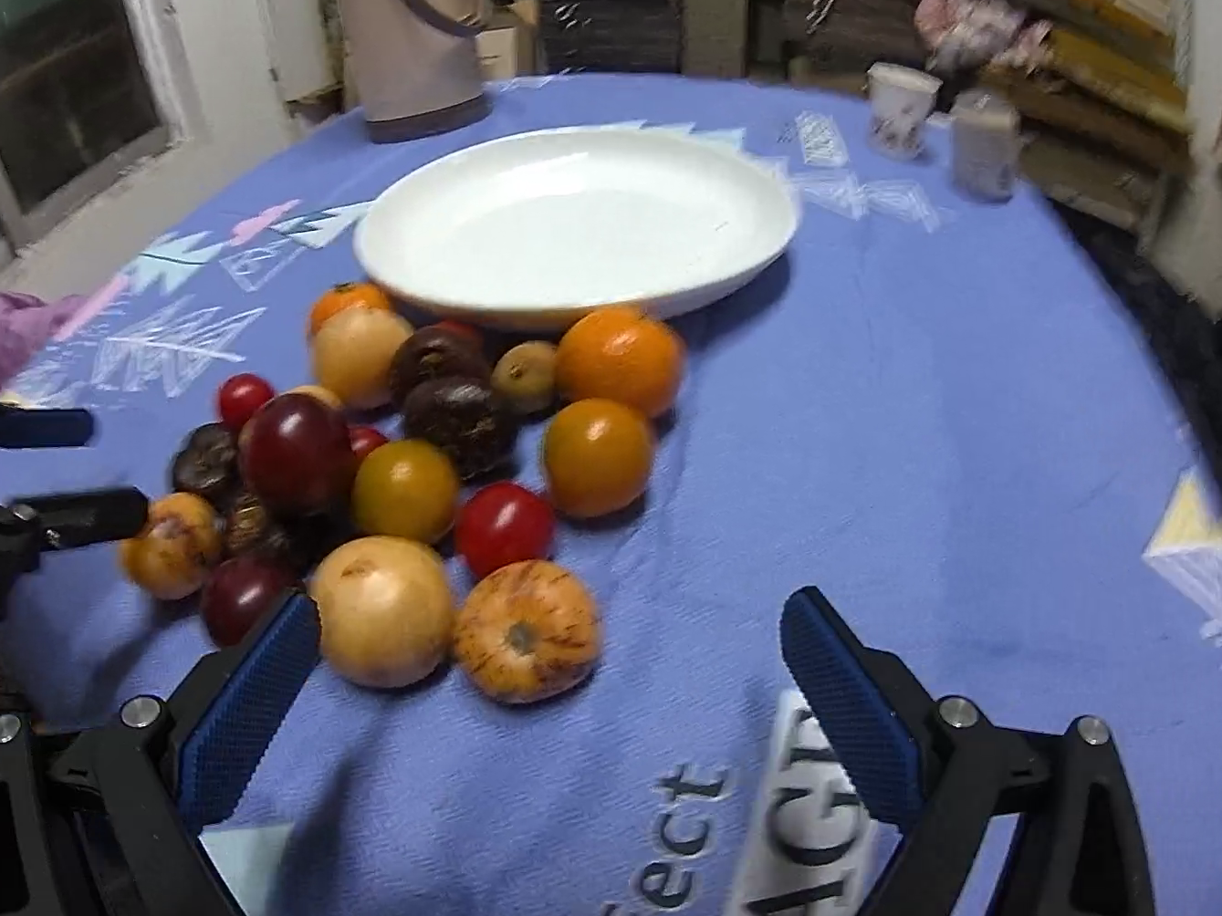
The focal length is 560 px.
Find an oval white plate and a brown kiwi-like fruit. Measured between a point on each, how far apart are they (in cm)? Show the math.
Oval white plate: at (528, 230), depth ≈ 33.5 cm
Brown kiwi-like fruit: at (457, 415), depth ≈ 19.0 cm
Gap in the image plane ≈ 12.4 cm
Depth gap = 33.5 − 19.0 = 14.5 cm
Distance = √(gap in the image plane² + depth gap²) = √(12.4² + 14.5²) = 19.1 cm
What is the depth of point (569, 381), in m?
0.204
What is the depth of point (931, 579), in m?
0.153
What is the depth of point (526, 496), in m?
0.170
